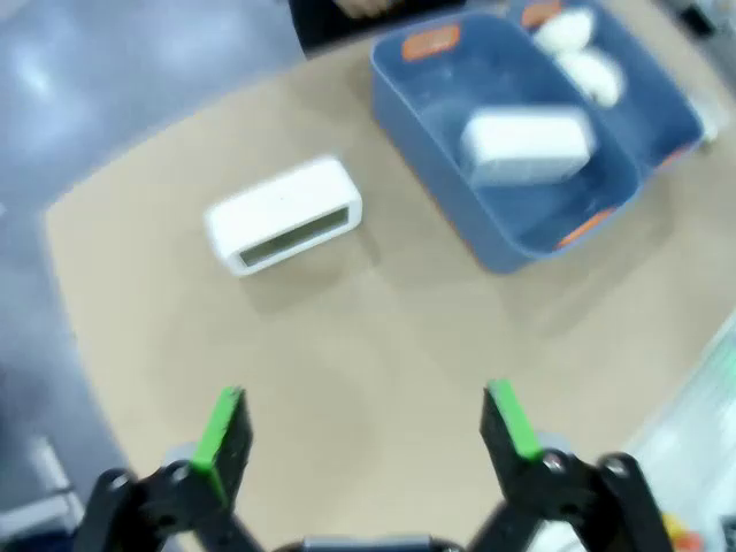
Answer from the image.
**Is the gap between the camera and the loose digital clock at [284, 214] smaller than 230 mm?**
No

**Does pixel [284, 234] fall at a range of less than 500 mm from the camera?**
Yes

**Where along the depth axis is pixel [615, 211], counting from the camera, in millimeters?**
350 mm

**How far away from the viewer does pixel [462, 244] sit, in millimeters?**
428 mm

